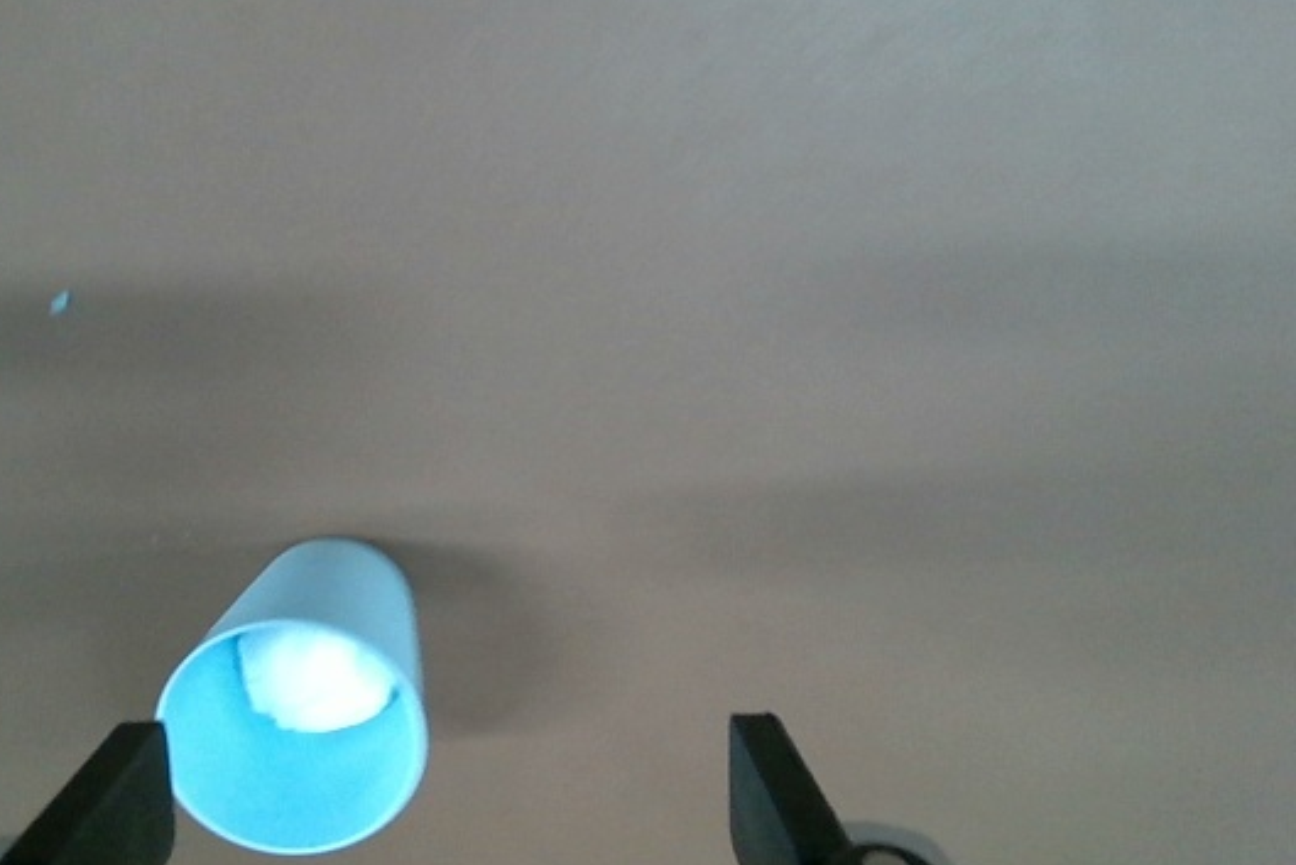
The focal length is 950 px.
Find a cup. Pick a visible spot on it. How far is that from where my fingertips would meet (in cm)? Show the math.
Where the fingertips would meet: pixel (455, 729), depth ~ 16.4 cm
Cup: pixel (295, 736), depth ~ 30.9 cm
Forward = object depth - fingertip depth = 30.9 - 16.4 = 14.5 cm
Right of the fingertips ~ -6.2 cm
Down from the fingertips ~ 5.6 cm
Total distance = sqrt(forward**2 + right**2 + down**2) = sqrt(14.5**2 + (-6.2)**2 + 5.6**2) = 16.7 cm
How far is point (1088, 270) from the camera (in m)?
0.319
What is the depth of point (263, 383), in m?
0.324
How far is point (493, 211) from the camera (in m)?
0.311
